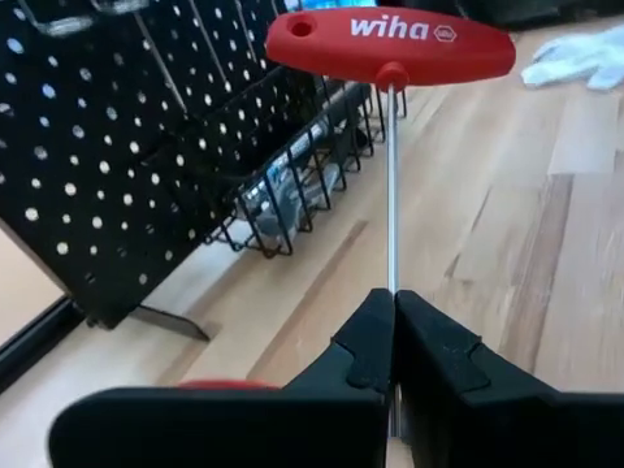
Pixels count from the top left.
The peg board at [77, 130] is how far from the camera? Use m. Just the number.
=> 0.275
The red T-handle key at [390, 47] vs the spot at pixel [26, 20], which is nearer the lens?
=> red T-handle key at [390, 47]
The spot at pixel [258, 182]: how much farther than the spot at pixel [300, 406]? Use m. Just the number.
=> 0.315
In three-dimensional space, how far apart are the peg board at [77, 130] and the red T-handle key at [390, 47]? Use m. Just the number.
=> 0.224
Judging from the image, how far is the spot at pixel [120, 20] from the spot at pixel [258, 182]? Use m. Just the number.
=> 0.142
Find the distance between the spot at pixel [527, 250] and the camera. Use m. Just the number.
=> 0.249
